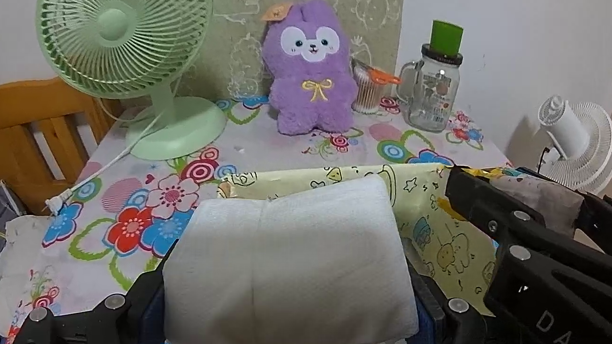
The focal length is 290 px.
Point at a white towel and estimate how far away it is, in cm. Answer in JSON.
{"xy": [308, 270], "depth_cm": 8.2}
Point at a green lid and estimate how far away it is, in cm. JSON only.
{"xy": [447, 36], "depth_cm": 36.4}
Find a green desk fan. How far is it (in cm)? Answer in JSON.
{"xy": [125, 4], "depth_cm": 22.6}
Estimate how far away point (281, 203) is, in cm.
11.3
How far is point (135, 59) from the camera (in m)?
0.27
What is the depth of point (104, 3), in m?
0.22
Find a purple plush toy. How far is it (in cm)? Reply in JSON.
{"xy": [305, 49], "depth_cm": 40.6}
